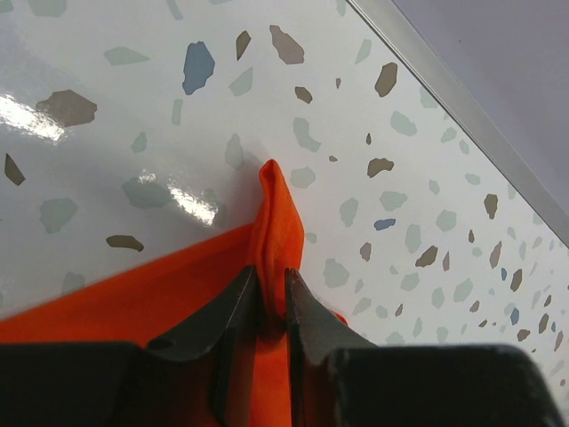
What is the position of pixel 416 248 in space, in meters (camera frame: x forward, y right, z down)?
(0.218, 0.080, 0.020)

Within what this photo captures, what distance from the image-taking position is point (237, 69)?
0.15 metres

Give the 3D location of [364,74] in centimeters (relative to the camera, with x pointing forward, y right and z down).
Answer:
(18.0, 3.8, -7.4)

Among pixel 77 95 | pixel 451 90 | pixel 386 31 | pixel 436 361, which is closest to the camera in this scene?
pixel 436 361

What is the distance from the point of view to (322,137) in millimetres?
174

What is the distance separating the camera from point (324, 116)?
0.568 ft

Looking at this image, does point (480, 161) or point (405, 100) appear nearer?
point (405, 100)

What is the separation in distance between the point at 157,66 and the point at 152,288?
9.0 cm

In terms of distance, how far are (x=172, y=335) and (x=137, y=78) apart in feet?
0.34

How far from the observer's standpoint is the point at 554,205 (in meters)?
0.28

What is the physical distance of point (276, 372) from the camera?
0.16 m

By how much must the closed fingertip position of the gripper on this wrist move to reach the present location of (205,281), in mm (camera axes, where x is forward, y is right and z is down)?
(7, -30, 5)

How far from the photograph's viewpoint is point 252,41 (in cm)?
15.1

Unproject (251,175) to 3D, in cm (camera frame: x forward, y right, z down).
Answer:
(16.0, -1.8, -1.9)

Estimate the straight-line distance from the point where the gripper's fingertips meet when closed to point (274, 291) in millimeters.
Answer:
9

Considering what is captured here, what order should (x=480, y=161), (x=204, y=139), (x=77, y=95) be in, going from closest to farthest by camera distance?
(x=77, y=95) < (x=204, y=139) < (x=480, y=161)

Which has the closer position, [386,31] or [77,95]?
[77,95]

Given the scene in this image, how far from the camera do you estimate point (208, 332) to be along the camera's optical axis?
7.9 centimetres

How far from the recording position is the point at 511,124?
0.23 meters

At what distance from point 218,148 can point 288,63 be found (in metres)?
0.05

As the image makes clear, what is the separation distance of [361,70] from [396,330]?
0.519 ft

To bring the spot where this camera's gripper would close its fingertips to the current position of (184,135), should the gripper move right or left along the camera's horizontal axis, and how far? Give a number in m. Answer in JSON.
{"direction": "left", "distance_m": 0.036}

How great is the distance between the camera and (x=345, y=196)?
0.19 m

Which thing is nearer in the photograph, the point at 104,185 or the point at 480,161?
the point at 104,185

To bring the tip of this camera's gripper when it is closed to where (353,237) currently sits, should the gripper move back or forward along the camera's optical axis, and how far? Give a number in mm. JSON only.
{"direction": "forward", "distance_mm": 45}

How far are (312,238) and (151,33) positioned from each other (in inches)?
4.56

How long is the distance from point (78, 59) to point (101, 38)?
0.45 inches
